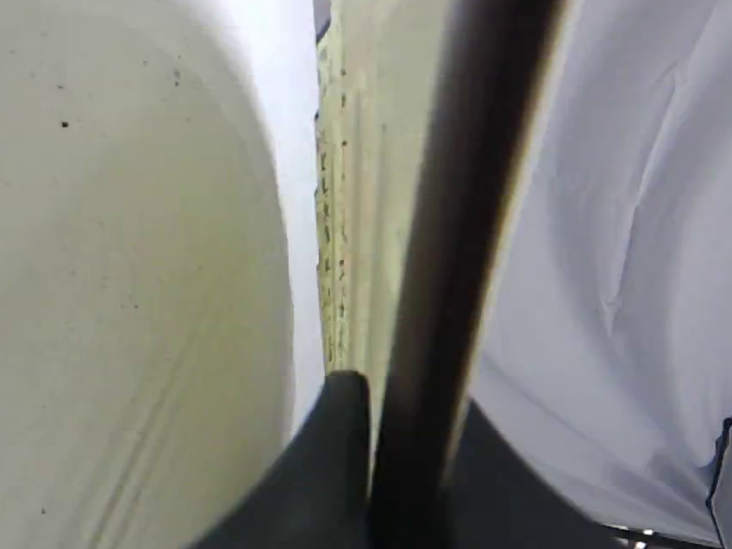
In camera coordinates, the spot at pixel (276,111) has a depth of 0.355 meters.
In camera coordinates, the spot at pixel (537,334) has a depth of 2.089 meters.
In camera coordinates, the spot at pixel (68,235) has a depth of 0.208 meters.
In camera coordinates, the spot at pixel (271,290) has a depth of 0.391 meters.
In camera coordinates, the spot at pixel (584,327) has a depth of 2.032 meters.
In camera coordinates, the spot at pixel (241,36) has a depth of 0.306 meters.
